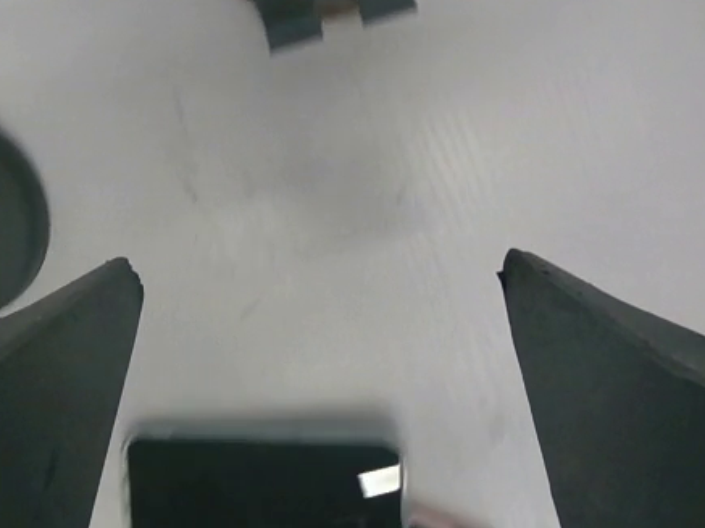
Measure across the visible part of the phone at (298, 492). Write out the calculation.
True span ≈ 14.5 cm
Opposite edges: (128, 484), (403, 498)
Span in the image = sqrt((403 - 128)^2 + (498 - 484)^2) = 275 px
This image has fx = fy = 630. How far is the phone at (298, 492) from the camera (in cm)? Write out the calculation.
Depth = focal length * true span / span in the image = 630 * 14.5 / 275 = 33.2 cm
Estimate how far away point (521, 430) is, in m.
0.33
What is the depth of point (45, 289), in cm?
32.7
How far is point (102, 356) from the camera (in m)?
0.12
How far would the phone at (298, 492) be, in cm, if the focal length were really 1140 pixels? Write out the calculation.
Depth = focal length * true span / span in the image = 1140 * 14.5 / 275 = 60.1 cm
